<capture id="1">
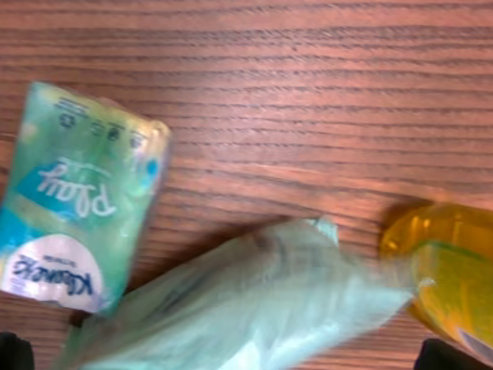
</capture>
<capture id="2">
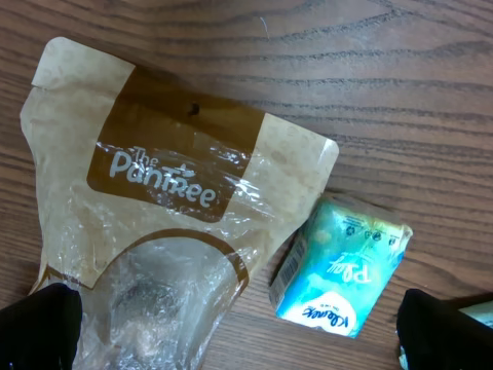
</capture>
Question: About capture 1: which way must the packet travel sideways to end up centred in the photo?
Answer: Right.

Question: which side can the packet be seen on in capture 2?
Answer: Right.

